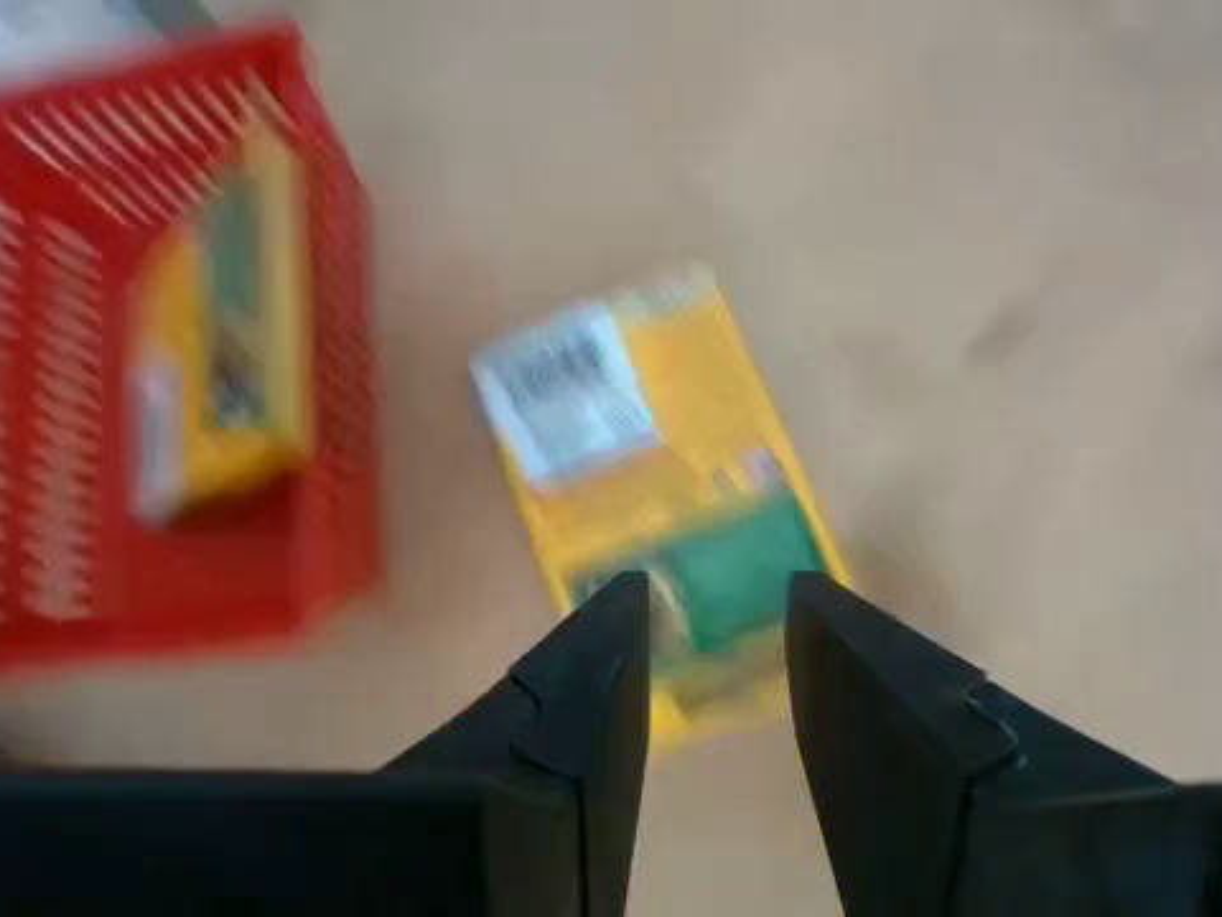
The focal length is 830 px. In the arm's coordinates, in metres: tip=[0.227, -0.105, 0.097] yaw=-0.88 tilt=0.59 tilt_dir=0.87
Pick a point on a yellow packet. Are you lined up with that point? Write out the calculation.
Yellow packet: pixel (658, 480)
Going straight down, the gripper lands at: (729, 631)
Gap right in the picture ≈ -0.017 m
Gap up in the picture ≈ 0.039 m
Picture right, in the arm's axes = (cos(yaw), sin(yaw)) = (cos(-0.88), sin(-0.88)) = (0.637, -0.771)
Picture up, in the arm's axes = (-sin(yaw), cos(yaw)) = (0.771, 0.637)
Move = gap right × picture right + gap up × picture up = -0.017 × (0.637, -0.771) + 0.039 × (0.771, 0.637) = (0.019, 0.038) m
Goal = tip + move = (0.227, -0.105) + (0.019, 0.038) = (0.246, -0.067) m
Distance to move = √(0.019² + 0.038²) = 0.042 m
Lined up (within 0.02 m)? 0.042 ≥ 0.02, so no
